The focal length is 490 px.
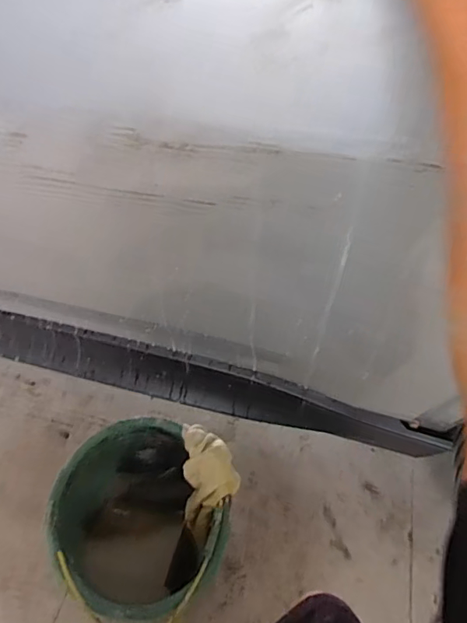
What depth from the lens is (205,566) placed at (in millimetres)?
732

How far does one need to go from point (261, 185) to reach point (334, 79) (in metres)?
0.107

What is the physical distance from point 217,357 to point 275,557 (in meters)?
0.468

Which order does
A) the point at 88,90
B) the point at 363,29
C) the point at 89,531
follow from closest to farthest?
the point at 363,29 < the point at 88,90 < the point at 89,531

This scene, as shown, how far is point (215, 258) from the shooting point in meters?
0.518

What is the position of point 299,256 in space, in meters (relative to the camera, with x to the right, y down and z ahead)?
(0.064, -0.054, 0.481)

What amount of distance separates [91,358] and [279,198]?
0.460 meters

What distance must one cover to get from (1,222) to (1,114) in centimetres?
16.7

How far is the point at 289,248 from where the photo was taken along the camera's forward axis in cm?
47.7

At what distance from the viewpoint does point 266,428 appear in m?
1.099

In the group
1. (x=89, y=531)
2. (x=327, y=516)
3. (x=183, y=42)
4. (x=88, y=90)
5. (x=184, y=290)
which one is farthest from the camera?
(x=327, y=516)

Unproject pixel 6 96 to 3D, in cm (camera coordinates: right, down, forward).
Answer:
(-20.5, -19.5, 43.5)

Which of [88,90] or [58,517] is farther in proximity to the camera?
[58,517]

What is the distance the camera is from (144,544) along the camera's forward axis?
85.2 cm

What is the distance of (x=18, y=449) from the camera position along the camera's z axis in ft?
3.380

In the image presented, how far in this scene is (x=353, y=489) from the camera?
1015mm

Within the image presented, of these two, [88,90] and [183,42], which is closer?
[183,42]

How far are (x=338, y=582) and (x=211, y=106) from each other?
2.815 feet

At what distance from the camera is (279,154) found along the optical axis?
40.6 cm

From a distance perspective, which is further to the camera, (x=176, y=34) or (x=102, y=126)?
(x=102, y=126)

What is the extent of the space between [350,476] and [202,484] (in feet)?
1.196

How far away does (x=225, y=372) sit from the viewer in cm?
72.0

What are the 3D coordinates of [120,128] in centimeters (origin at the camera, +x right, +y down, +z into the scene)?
(-9.9, -16.0, 42.4)
